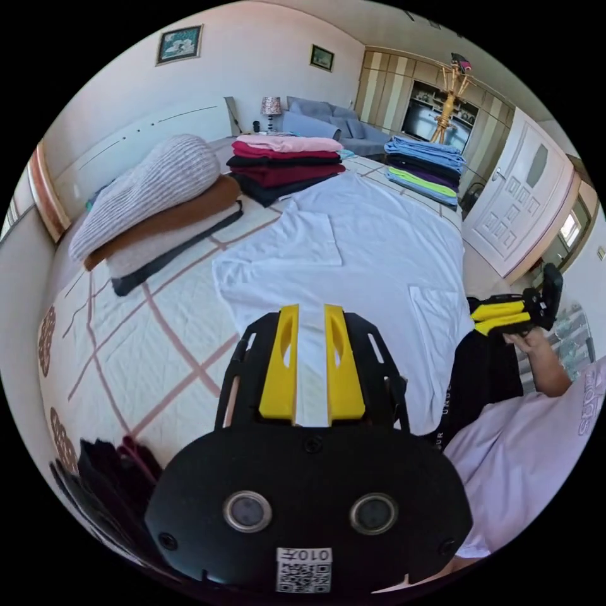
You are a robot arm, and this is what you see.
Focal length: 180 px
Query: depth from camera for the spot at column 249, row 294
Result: 0.292 m
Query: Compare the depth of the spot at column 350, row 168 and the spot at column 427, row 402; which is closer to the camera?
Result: the spot at column 427, row 402
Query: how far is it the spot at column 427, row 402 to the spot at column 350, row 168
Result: 0.969 m
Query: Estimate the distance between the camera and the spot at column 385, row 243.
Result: 0.381 m
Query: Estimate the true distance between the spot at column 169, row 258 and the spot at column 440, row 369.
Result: 0.589 m
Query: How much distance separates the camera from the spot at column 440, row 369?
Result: 0.254 m
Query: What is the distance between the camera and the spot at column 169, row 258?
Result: 0.314 m
